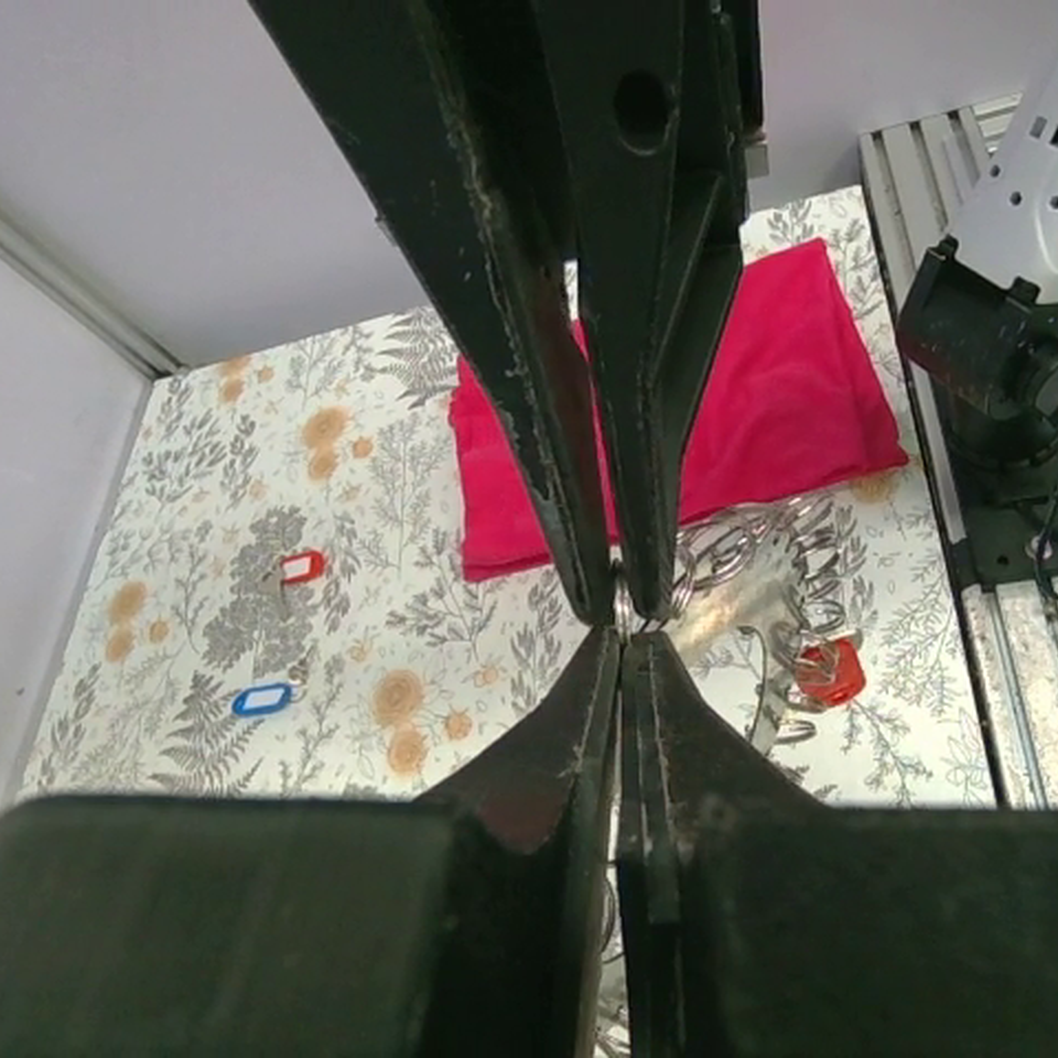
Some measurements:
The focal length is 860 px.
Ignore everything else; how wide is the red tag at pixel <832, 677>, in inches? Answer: 1.5 in
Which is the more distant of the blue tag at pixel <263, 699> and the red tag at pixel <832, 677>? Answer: the blue tag
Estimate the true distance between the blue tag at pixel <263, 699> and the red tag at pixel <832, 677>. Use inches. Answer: 16.0 in
